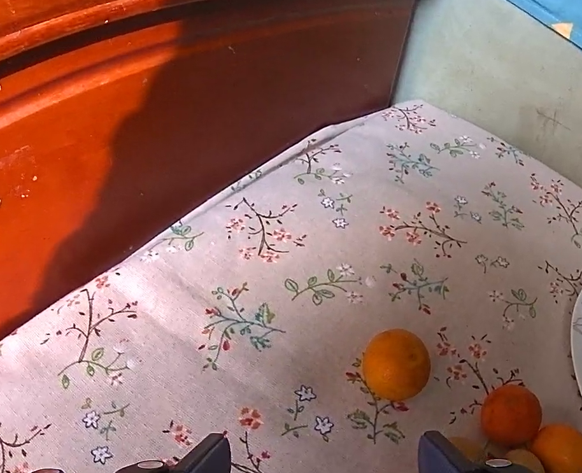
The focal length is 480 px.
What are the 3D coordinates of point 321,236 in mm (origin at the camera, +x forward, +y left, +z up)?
(306, -20, 0)

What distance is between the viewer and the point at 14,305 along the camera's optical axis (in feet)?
0.769

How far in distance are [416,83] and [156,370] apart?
0.377 metres

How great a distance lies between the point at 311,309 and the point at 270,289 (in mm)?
26

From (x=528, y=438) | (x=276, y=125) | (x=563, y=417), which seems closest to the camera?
(x=528, y=438)

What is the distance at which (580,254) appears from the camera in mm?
318

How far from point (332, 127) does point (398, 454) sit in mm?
276

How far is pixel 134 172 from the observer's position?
0.265 m

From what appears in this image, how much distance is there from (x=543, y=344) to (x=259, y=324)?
171mm

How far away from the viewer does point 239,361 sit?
231mm

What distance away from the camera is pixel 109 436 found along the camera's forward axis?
0.194 metres

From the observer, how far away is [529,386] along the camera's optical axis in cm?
23.3

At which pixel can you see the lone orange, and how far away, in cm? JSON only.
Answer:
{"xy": [396, 364], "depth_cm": 21.1}

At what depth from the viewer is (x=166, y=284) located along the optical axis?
0.262 meters

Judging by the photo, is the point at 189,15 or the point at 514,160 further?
the point at 514,160

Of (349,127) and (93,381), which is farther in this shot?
(349,127)

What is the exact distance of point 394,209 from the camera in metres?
0.331

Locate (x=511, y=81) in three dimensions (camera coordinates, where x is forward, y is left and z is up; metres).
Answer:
(0.388, -0.195, 0.151)
